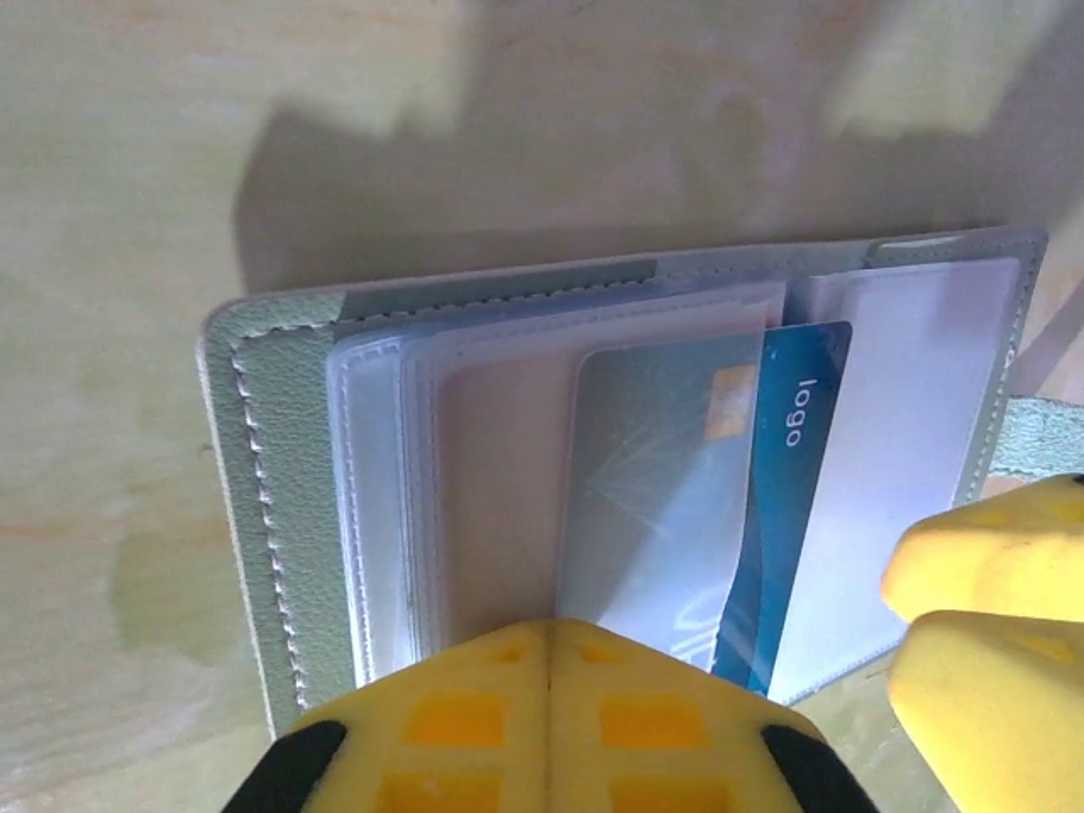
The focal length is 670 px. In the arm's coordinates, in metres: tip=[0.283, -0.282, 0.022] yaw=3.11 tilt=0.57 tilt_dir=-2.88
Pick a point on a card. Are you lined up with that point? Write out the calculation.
Card: pixel (664, 410)
Going straight down, the gripper lands at: (549, 614)
Offset right in the picture ≈ 0.015 m
Offset up in the picture ≈ 0.028 m
Picture right, in the arm's axes = (cos(yaw), sin(yaw)) = (cos(3.11), sin(3.11)) = (-1.000, 0.032)
Picture up, in the arm's axes = (-sin(yaw), cos(yaw)) = (-0.032, -1.000)
Move = offset right * picture right + offset up * picture up = 0.015 * (-1.000, 0.032) + 0.028 * (-0.032, -1.000) = (-0.016, -0.028) m
New position = tip + move = (0.283, -0.282) + (-0.016, -0.028) = (0.267, -0.310) m
Length of the move = sqrt((-0.016)^2 + (-0.028)^2) = 0.032 m
Lined up (within 0.02 m)? 0.032 >= 0.02, so no
